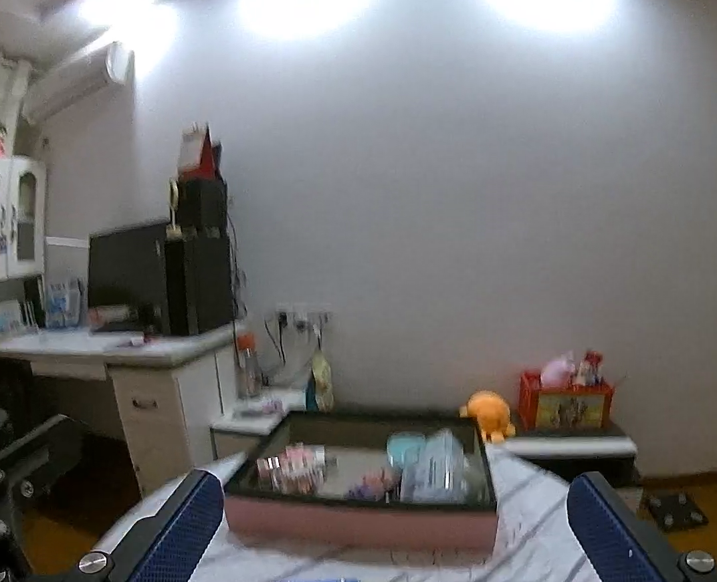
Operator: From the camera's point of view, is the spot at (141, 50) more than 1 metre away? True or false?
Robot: True.
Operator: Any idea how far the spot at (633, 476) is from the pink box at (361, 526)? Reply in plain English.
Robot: Just about 1.20 metres.
